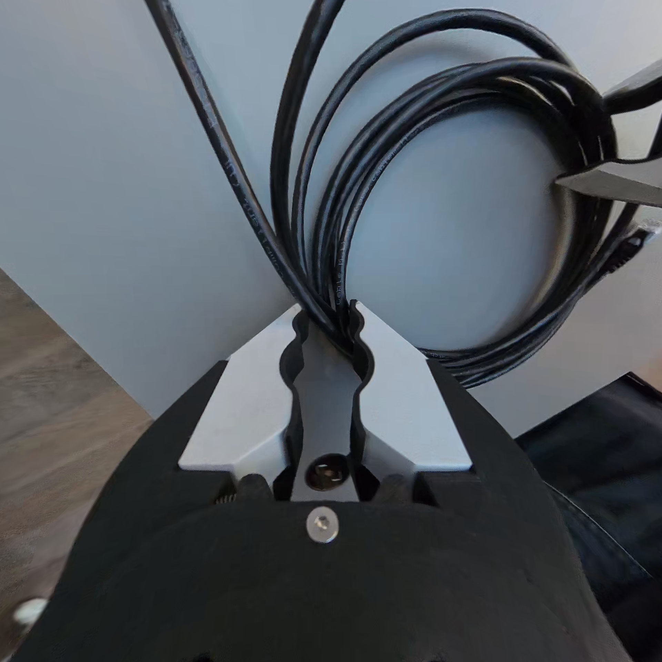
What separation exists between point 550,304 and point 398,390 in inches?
6.42

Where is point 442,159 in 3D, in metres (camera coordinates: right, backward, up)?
(0.058, -0.145, 0.090)

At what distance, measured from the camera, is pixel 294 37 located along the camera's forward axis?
0.373 ft

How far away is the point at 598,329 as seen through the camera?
22.0cm

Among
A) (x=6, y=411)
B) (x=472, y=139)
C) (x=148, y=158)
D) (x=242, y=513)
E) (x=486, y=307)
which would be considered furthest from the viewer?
(x=6, y=411)

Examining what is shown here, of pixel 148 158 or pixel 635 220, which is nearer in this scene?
pixel 148 158

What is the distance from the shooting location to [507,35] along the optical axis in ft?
0.412

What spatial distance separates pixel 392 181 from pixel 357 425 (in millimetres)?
126

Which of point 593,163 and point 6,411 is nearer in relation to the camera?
point 593,163

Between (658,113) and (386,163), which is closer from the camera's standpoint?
(386,163)

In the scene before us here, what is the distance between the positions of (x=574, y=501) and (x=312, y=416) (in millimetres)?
252

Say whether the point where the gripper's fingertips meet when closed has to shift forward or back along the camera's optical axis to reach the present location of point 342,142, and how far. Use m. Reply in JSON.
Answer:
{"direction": "back", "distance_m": 0.022}

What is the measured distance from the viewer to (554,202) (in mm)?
170

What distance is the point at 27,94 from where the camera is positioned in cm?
10.1

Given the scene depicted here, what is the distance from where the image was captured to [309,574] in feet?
0.145

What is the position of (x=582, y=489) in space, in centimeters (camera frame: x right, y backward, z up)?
(22.4, -24.8, -14.1)

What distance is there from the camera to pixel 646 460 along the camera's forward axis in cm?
24.7

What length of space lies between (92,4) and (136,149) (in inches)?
1.71

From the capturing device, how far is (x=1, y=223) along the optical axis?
0.366 feet

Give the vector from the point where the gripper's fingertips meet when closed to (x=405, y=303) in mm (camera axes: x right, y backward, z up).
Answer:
(46, -17, 2)

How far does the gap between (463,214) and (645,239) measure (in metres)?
0.128

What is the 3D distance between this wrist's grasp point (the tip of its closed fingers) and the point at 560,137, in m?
0.160

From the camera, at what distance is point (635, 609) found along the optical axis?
185 mm

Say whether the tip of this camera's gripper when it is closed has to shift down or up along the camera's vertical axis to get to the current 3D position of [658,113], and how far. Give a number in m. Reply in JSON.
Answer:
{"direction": "up", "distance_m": 0.115}

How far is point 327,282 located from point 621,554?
0.298 meters

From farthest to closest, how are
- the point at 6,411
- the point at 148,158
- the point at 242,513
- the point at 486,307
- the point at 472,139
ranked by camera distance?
the point at 6,411
the point at 486,307
the point at 472,139
the point at 148,158
the point at 242,513

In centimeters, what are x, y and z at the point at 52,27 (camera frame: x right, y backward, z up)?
(-9.7, -9.7, 10.6)
